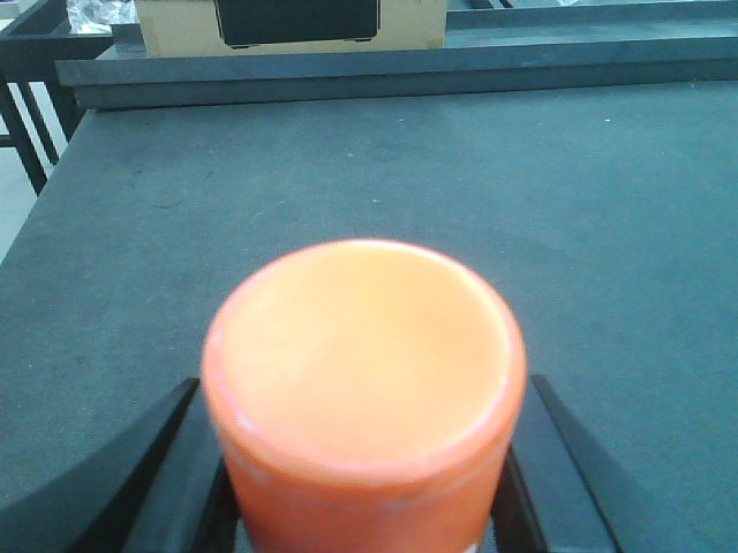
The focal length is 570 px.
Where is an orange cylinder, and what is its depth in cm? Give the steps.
Location: (364, 360)
Endpoints: (205, 396), (521, 396)
Apparent size = 521 − 205 = 316 px
Actual size ≈ 4.6 cm
Distance = focal length × actual size ÷ apparent size = 570 × 4.6 ÷ 316 = 8.3 cm
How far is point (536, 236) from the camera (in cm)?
64.7
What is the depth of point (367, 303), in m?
0.10
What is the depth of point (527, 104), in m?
0.89
